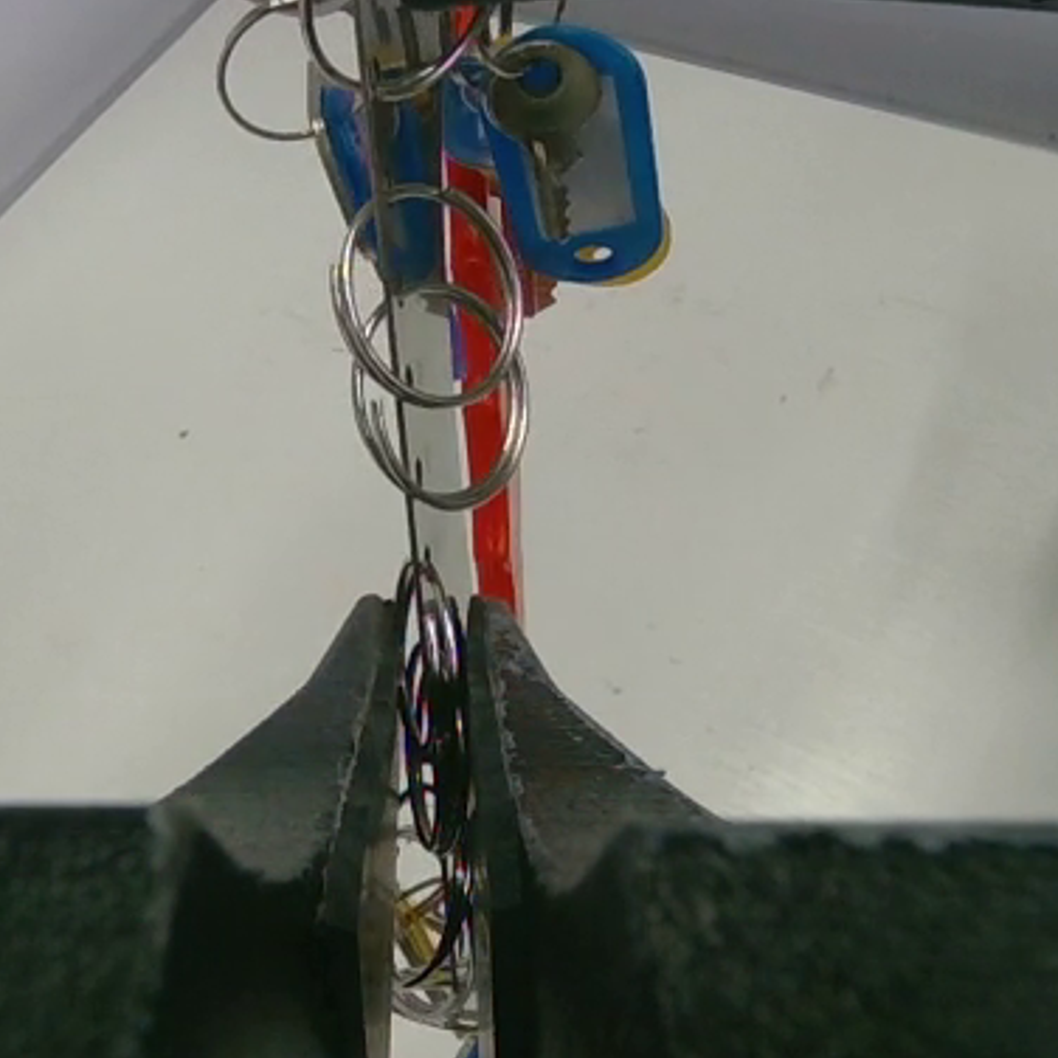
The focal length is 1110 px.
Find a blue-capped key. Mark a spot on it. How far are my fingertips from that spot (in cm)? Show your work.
Where the fingertips would meet: pixel (446, 618), depth ≈ 14.9 cm
Blue-capped key: pixel (572, 147), depth ≈ 11.8 cm
Forward = object depth − fingertip depth = 11.8 − 14.9 = -3.1 cm
Right of the fingertips ≈ 1.3 cm
Down from the fingertips ≈ -5.4 cm
Distance = √(forward² + right² + down²) = √((-3.1)² + 1.3² + (-5.4)²) = 6.4 cm
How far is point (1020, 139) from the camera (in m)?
0.685
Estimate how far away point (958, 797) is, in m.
0.450
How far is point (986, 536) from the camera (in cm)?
50.7
